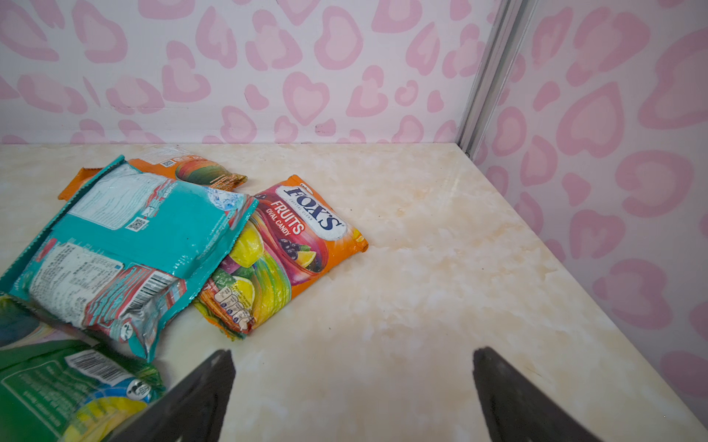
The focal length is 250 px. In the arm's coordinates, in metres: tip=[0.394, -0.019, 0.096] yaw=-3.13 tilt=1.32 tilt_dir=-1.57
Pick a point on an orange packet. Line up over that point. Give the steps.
Orange packet: at (296, 238)
Spot straight below the gripper: (343, 425)
Error right in the image ≈ -0.047 m
Error up in the image ≈ 0.127 m
Image right, in the arm's axes = (cos(yaw), sin(yaw)) = (cos(-3.13), sin(-3.13)) = (-1.000, -0.012)
Image up, in the arm's axes = (-sin(yaw), cos(yaw)) = (0.012, -1.000)
Move = error right × image right + error up × image up = -0.047 × (-1.000, -0.012) + 0.127 × (0.012, -1.000) = (0.049, -0.126) m
Target = tip + move = (0.394, -0.019) + (0.049, -0.126) = (0.443, -0.145) m
Length of the move = √(0.049² + (-0.126)²) = 0.135 m
Lined up before the move (within 0.02 m)? 0.135 ≥ 0.02, so no
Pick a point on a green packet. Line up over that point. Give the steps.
Green packet: at (72, 387)
Spot straight below the gripper: (343, 425)
Error right in the image ≈ -0.151 m
Error up in the image ≈ 0.011 m
Image right, in the arm's axes = (cos(yaw), sin(yaw)) = (cos(-3.13), sin(-3.13)) = (-1.000, -0.012)
Image up, in the arm's axes = (-sin(yaw), cos(yaw)) = (0.012, -1.000)
Move = error right × image right + error up × image up = -0.151 × (-1.000, -0.012) + 0.011 × (0.012, -1.000) = (0.151, -0.009) m
Target = tip + move = (0.394, -0.019) + (0.151, -0.009) = (0.545, -0.028) m
Length of the move = √(0.151² + (-0.009)²) = 0.151 m
Lined up before the move (within 0.02 m)? 0.151 ≥ 0.02, so no
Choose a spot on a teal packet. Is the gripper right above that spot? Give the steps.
Teal packet: at (124, 256)
Spot straight below the gripper: (343, 425)
Error right in the image ≈ -0.169 m
Error up in the image ≈ 0.089 m
Image right, in the arm's axes = (cos(yaw), sin(yaw)) = (cos(-3.13), sin(-3.13)) = (-1.000, -0.012)
Image up, in the arm's axes = (-sin(yaw), cos(yaw)) = (0.012, -1.000)
Move = error right × image right + error up × image up = -0.169 × (-1.000, -0.012) + 0.089 × (0.012, -1.000) = (0.170, -0.087) m
Target = tip + move = (0.394, -0.019) + (0.170, -0.087) = (0.564, -0.106) m
Length of the move = √(0.170² + (-0.087)²) = 0.191 m
Lined up (within 0.02 m)? 0.191 ≥ 0.02, so no
